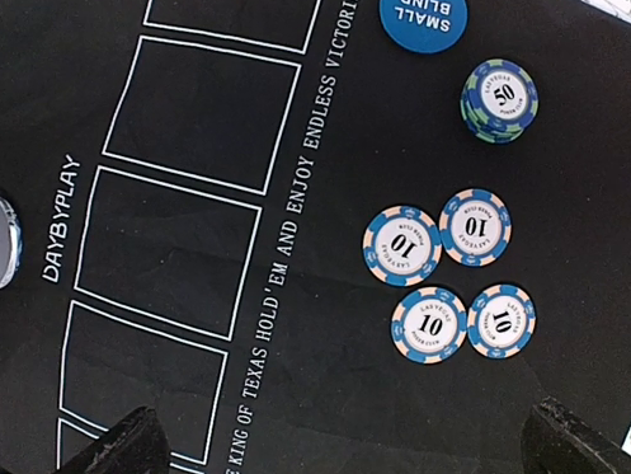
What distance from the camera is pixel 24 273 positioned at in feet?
0.718

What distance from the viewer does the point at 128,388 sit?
21.7cm

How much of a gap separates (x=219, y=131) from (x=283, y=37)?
61 millimetres

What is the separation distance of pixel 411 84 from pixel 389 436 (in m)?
0.188

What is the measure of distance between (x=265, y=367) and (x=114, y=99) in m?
0.167

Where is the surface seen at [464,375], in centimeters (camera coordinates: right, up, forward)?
(7.8, -7.4, 21.3)

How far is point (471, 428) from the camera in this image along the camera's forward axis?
0.699ft

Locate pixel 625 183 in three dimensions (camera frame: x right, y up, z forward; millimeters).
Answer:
(183, 30, 209)

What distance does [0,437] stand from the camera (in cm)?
22.0

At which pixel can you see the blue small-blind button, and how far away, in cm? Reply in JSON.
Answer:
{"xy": [423, 9], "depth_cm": 20.4}

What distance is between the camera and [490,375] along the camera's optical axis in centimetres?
21.3

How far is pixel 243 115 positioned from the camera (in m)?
0.215

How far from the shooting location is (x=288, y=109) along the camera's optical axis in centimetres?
21.4

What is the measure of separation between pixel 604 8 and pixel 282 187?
0.244 metres

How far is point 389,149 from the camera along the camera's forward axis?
21.4cm
